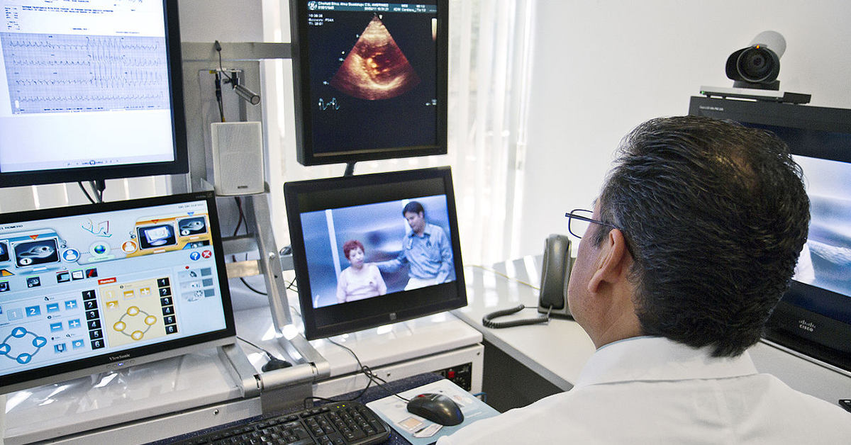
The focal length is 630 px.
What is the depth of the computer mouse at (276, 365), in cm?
139.0
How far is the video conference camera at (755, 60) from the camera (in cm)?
177.9
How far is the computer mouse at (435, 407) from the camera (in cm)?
132.1
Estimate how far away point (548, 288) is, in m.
1.750
